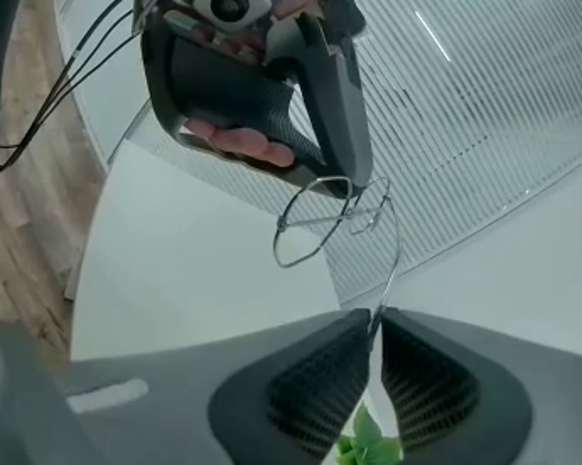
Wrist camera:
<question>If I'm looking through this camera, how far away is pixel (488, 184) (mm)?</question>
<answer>570 mm.</answer>
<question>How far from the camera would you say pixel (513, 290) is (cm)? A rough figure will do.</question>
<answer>It's roughly 51 cm from the lens.</answer>
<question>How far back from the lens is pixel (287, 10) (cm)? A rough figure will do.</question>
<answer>Somewhere near 12 cm.</answer>
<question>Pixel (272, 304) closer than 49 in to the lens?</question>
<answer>Yes.</answer>
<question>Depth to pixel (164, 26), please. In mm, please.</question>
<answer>Roughly 104 mm.</answer>
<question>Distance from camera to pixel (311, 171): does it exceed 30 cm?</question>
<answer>No.</answer>
